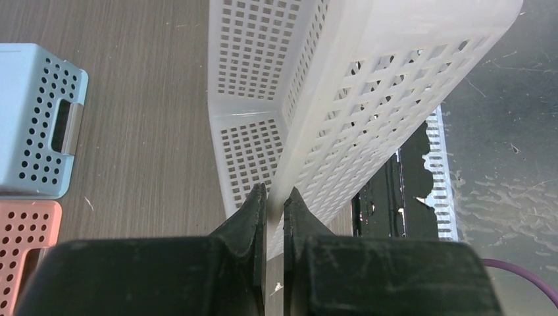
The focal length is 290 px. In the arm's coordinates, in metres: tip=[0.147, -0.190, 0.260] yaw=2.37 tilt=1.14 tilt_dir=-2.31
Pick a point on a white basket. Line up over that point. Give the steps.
White basket: at (333, 72)
Where the gripper would land: (288, 221)
Gap right in the image ≈ 0.024 m
Gap up in the image ≈ 0.027 m
Image right, in the arm's axes = (cos(yaw), sin(yaw)) = (cos(2.37), sin(2.37)) = (-0.717, 0.697)
Image up, in the arm's axes = (-sin(yaw), cos(yaw)) = (-0.697, -0.717)
Move = gap right × image right + gap up × image up = 0.024 × (-0.717, 0.697) + 0.027 × (-0.697, -0.717) = (-0.036, -0.003) m
Goal = tip + move = (0.147, -0.190) + (-0.036, -0.003) = (0.111, -0.193) m
Distance to move = √((-0.036)² + (-0.003)²) = 0.036 m
Lined up before the move (within 0.02 m)? 0.036 ≥ 0.02, so no
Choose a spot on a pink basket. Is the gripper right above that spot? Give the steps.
Pink basket: at (29, 217)
Where the gripper would land: (288, 221)
Gap right in the image ≈ -0.333 m
Gap up in the image ≈ 0.001 m
Image right, in the arm's axes = (cos(yaw), sin(yaw)) = (cos(2.37), sin(2.37)) = (-0.717, 0.697)
Image up, in the arm's axes = (-sin(yaw), cos(yaw)) = (-0.697, -0.717)
Move = gap right × image right + gap up × image up = -0.333 × (-0.717, 0.697) + 0.001 × (-0.697, -0.717) = (0.238, -0.233) m
Goal = tip + move = (0.147, -0.190) + (0.238, -0.233) = (0.385, -0.423) m
Distance to move = √(0.238² + (-0.233)²) = 0.333 m
Lined up (within 0.02 m)? 0.333 ≥ 0.02, so no
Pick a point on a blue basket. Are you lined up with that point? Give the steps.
Blue basket: at (43, 83)
Where the gripper would land: (288, 221)
Gap right in the image ≈ -0.329 m
Gap up in the image ≈ 0.177 m
Image right, in the arm's axes = (cos(yaw), sin(yaw)) = (cos(2.37), sin(2.37)) = (-0.717, 0.697)
Image up, in the arm's axes = (-sin(yaw), cos(yaw)) = (-0.697, -0.717)
Move = gap right × image right + gap up × image up = -0.329 × (-0.717, 0.697) + 0.177 × (-0.697, -0.717) = (0.113, -0.356) m
Goal = tip + move = (0.147, -0.190) + (0.113, -0.356) = (0.260, -0.546) m
Distance to move = √(0.113² + (-0.356)²) = 0.374 m
Lined up (within 0.02 m)? 0.374 ≥ 0.02, so no
